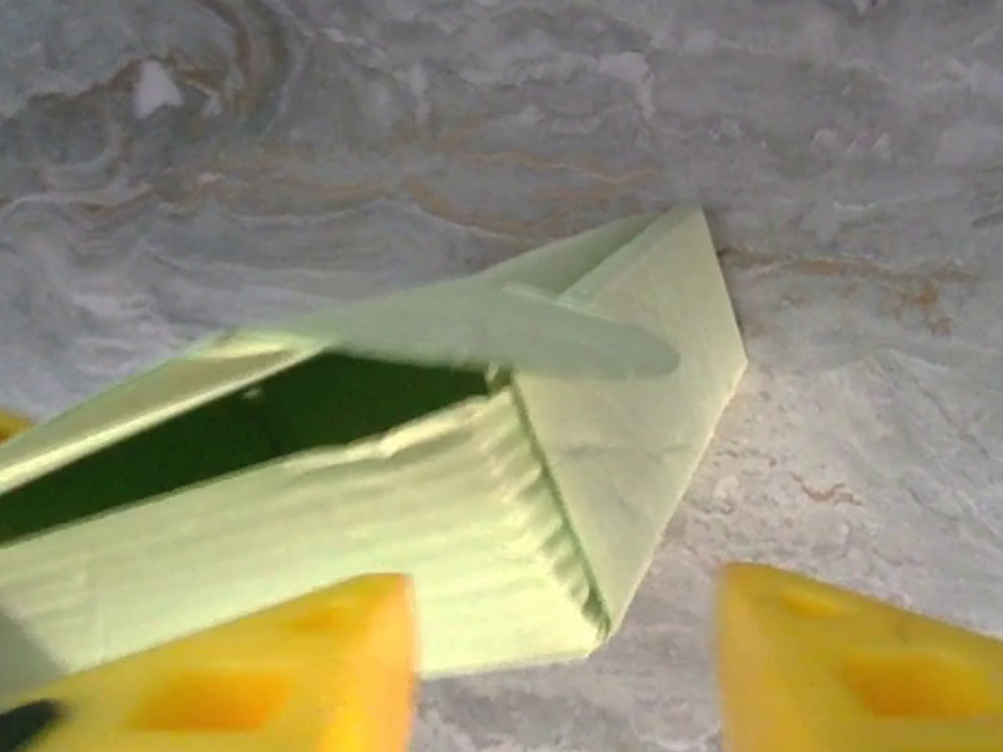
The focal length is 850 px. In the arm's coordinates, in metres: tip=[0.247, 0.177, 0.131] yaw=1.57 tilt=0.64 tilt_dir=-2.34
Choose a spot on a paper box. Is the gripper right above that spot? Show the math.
Paper box: pixel (336, 528)
Spot straight below the gripper: (799, 433)
Offset right in the image ≈ -0.039 m
Offset up in the image ≈ 0.003 m
Image right, in the arm's axes = (cos(yaw), sin(yaw)) = (cos(1.57), sin(1.57)) = (0.001, 1.000)
Image up, in the arm's axes = (-sin(yaw), cos(yaw)) = (-1.000, 0.001)
Move = offset right × image right + offset up × image up = -0.039 × (0.001, 1.000) + 0.003 × (-1.000, 0.001) = (-0.003, -0.039) m
New position = tip + move = (0.247, 0.177) + (-0.003, -0.039) = (0.244, 0.138) m
Length of the move = √((-0.003)² + (-0.039)²) = 0.039 m
Lined up (within 0.02 m)? 0.039 ≥ 0.02, so no
